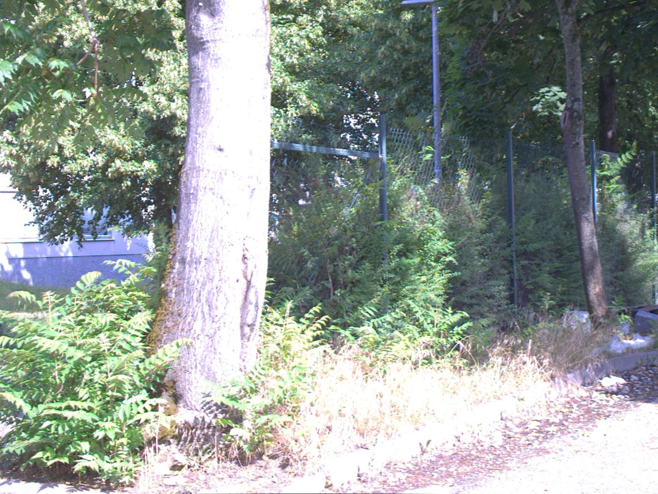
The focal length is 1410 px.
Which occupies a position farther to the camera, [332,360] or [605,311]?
[605,311]

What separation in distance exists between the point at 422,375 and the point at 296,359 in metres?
1.53

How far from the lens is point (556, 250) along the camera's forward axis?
47.8ft

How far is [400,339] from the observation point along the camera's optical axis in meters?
10.4

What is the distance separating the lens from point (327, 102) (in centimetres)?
2375

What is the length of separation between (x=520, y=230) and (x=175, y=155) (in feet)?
34.1

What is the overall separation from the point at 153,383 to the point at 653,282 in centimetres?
1105

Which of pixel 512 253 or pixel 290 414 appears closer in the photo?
pixel 290 414

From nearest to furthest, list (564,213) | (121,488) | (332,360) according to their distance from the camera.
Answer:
(121,488) → (332,360) → (564,213)

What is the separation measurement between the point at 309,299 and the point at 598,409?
8.34ft

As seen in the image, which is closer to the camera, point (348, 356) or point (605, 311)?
point (348, 356)

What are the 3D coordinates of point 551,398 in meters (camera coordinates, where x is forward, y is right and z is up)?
(10.90, 1.71, -1.16)

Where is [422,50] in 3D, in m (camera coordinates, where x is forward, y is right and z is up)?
(22.54, 1.50, 3.11)

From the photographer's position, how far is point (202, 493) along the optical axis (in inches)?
289

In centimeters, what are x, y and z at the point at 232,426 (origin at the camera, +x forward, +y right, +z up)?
(768, -53, -97)

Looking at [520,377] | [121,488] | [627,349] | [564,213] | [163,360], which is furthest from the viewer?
[564,213]

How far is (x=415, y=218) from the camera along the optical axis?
1164cm

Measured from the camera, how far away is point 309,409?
801 centimetres

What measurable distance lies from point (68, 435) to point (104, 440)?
29cm

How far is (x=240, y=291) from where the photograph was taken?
7996 millimetres

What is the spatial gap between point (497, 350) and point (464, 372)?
3.22ft

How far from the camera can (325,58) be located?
2608 cm

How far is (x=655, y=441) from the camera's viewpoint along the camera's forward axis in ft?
30.3
